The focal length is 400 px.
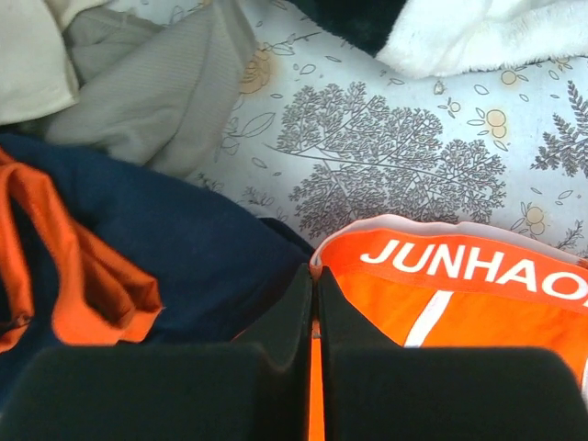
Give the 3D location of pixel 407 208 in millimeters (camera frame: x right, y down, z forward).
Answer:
(63, -7, 216)

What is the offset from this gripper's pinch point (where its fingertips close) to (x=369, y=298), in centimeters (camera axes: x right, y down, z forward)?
(3.0, 1.9, 5.1)

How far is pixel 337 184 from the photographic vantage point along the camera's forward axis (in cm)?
21.5

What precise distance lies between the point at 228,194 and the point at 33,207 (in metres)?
0.086

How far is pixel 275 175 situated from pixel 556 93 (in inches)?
6.56

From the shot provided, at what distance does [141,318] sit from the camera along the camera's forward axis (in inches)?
7.21

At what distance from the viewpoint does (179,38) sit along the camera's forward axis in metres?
0.175

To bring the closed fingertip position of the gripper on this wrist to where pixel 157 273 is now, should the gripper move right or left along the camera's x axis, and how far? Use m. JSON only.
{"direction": "left", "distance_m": 0.074}

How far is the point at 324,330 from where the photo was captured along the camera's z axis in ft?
0.290

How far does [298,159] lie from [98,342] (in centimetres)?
12.6

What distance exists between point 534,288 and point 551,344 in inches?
1.56

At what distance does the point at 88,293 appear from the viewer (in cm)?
16.9

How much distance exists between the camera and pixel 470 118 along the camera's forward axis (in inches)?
8.42

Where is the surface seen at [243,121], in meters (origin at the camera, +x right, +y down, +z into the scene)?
(-0.027, -0.053, 0.214)

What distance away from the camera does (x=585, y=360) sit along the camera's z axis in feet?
0.670

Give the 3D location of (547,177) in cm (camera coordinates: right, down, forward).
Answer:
(14.5, -2.5, 21.5)

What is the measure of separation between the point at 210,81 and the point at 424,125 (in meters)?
0.115

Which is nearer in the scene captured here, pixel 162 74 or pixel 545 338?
pixel 162 74

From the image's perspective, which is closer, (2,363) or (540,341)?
(2,363)

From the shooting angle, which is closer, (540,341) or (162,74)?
(162,74)

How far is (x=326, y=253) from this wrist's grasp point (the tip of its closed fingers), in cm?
1.1

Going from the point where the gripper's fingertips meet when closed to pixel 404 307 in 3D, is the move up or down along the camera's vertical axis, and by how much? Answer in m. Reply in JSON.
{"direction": "down", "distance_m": 0.026}

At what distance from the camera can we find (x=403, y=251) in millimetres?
186

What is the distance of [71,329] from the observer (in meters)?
0.156

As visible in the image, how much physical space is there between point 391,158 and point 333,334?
150mm
